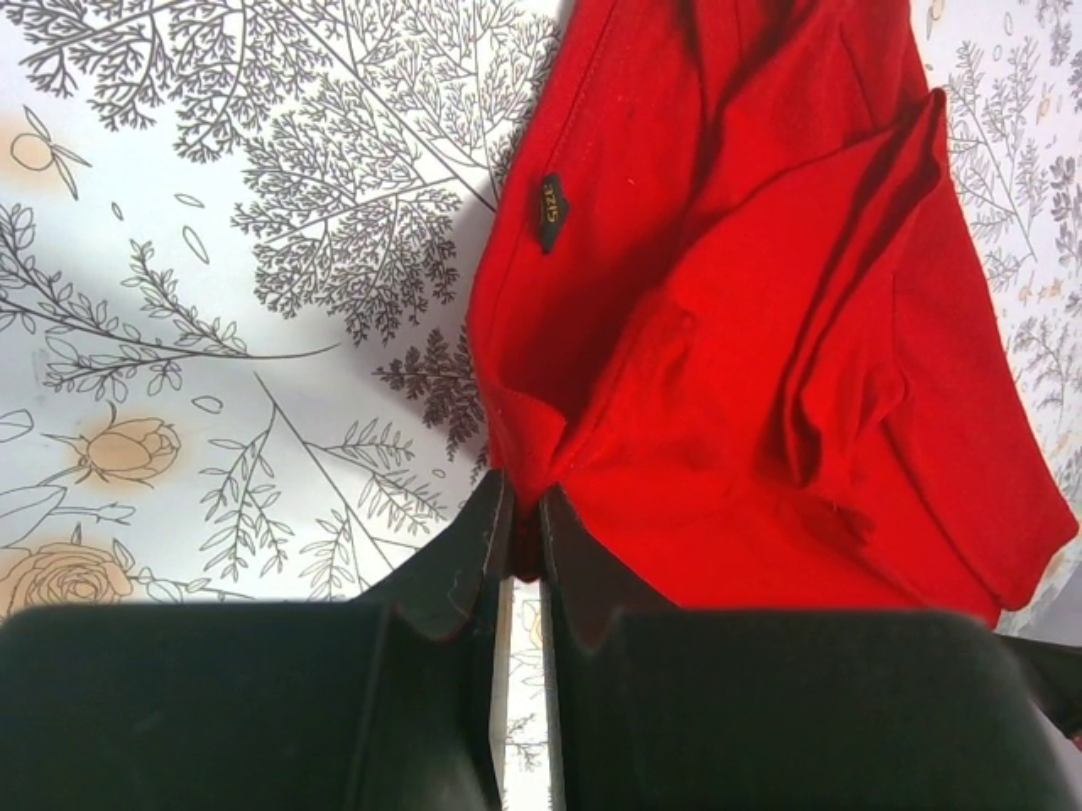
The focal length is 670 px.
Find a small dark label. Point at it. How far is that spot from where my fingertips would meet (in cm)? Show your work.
Where the fingertips would meet: at (521, 491), depth ≈ 14.9 cm
Small dark label: at (553, 203), depth ≈ 18.7 cm
Ahead = object depth − fingertip depth = 18.7 − 14.9 = 3.8 cm
Right of the fingertips ≈ 0.9 cm
Down from the fingertips ≈ -7.7 cm
Straight-line distance = √(ahead² + right² + down²) = √(3.8² + 0.9² + (-7.7)²) = 8.6 cm
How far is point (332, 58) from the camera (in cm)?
15.1
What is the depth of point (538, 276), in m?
0.198
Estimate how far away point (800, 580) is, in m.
0.342
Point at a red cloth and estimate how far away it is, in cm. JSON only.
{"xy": [749, 362], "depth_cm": 25.4}
